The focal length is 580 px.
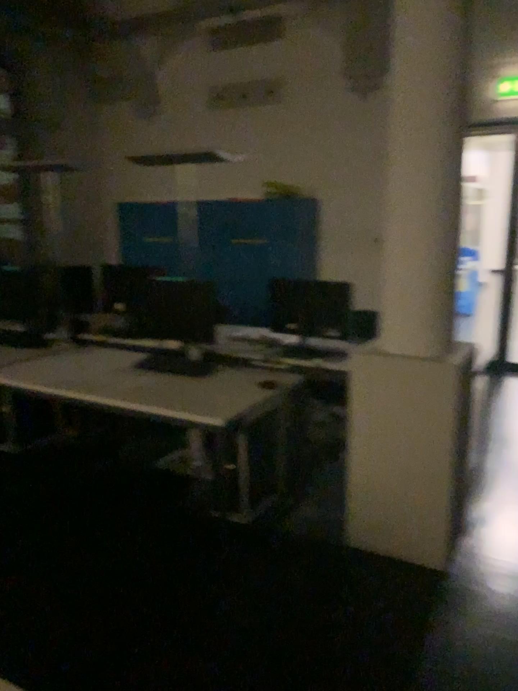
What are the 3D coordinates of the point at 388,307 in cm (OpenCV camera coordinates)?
(58, -13, 258)

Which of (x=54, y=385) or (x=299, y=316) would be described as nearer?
(x=54, y=385)

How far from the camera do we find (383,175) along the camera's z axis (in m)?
2.49

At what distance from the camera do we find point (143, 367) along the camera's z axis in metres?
3.26

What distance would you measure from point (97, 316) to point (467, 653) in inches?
131

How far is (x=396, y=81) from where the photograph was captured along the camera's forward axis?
2383 mm

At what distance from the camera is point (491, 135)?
230 centimetres

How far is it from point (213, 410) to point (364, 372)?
2.28 feet

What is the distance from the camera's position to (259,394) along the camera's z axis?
2.83 metres

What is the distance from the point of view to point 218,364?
338 centimetres

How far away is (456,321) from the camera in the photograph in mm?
2545

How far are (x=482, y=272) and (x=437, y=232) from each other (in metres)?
0.26

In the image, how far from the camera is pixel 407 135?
7.95ft

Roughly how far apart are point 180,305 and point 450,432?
5.15ft

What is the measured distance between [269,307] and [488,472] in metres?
1.66

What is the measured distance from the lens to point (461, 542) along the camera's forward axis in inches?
107

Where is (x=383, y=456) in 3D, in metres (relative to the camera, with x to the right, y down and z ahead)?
(0.57, 0.54, 2.65)

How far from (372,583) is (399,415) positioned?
28.8 inches

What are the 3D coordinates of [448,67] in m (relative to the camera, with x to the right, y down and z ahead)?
(0.77, -1.09, 2.35)
